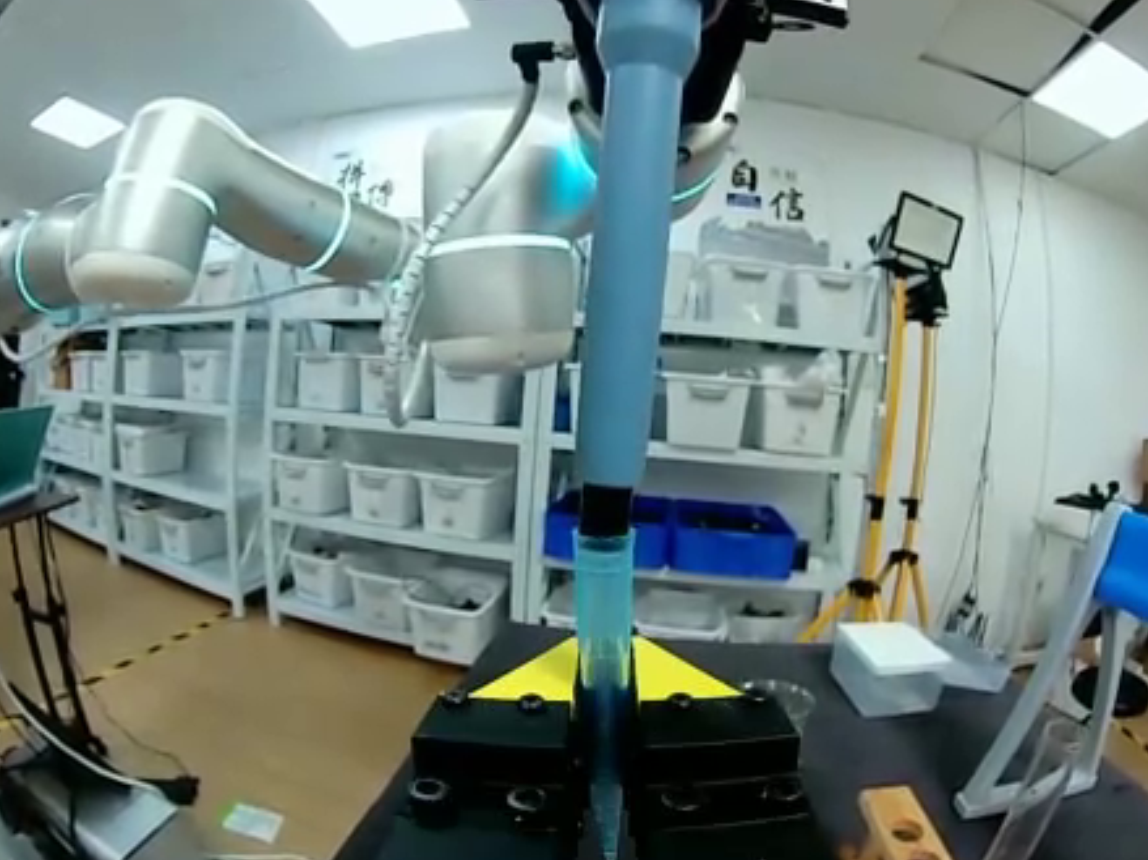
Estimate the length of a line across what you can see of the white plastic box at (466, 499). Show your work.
Actual span ≈ 23.1 cm
Edge pixels: (466, 473), (468, 536)
Apparent span = √((468 − 466)² + (536 − 473)²) = 63 px
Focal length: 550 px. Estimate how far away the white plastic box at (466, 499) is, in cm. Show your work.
Distance = focal length × actual span / apparent span = 550 × 23.1 / 63 = 201.7 cm
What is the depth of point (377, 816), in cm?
30.9
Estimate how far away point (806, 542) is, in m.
1.877
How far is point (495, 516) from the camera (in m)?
2.019
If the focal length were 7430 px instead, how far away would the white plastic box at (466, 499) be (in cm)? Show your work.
Distance = focal length × actual span / apparent span = 7430 × 23.1 / 63 = 2724.3 cm
